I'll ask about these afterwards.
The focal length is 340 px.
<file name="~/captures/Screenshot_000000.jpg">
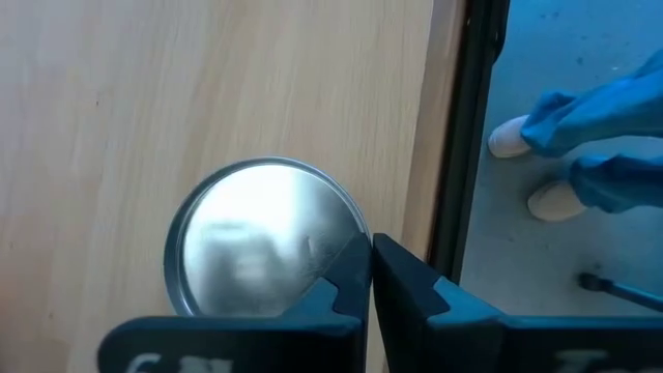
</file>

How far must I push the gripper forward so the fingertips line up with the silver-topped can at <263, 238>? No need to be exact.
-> 0.01 m.
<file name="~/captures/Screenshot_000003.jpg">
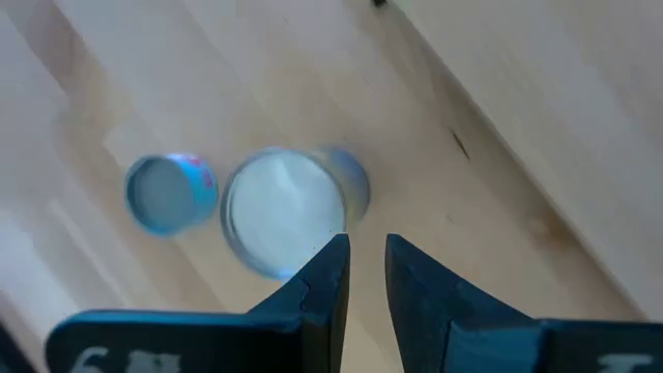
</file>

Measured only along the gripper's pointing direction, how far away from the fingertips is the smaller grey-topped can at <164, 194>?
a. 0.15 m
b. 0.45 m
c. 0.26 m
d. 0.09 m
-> a
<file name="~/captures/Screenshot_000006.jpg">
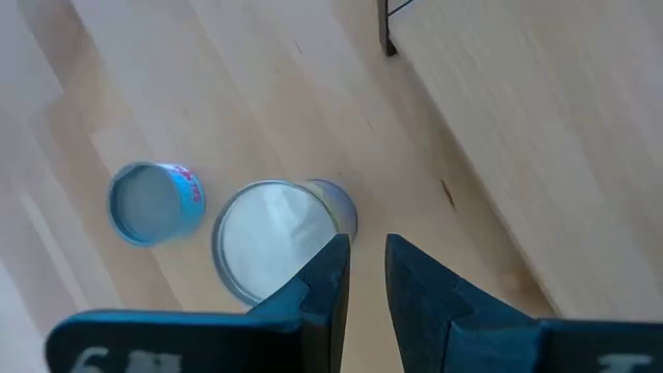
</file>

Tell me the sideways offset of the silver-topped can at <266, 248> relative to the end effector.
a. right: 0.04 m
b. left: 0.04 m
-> b
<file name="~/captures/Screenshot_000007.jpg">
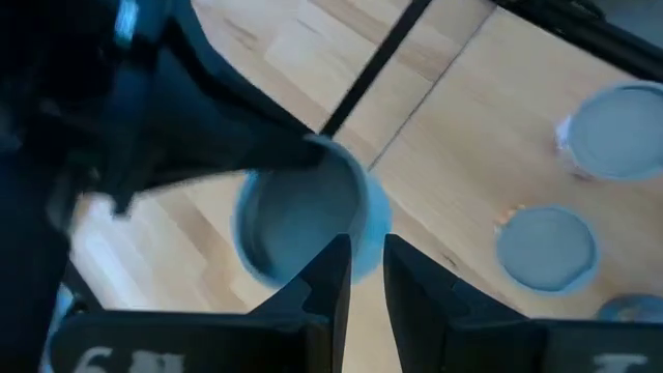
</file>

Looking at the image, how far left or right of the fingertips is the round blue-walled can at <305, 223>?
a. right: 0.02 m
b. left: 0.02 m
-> b
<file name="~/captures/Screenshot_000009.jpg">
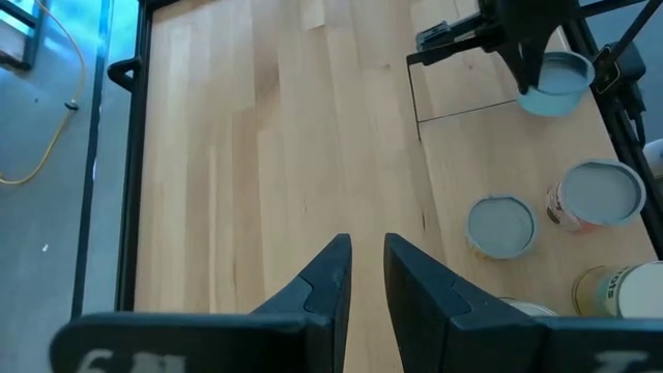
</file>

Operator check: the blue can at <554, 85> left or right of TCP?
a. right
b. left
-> a
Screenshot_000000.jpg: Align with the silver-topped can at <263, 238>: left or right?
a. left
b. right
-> a
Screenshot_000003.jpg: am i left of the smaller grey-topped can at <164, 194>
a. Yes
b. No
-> b
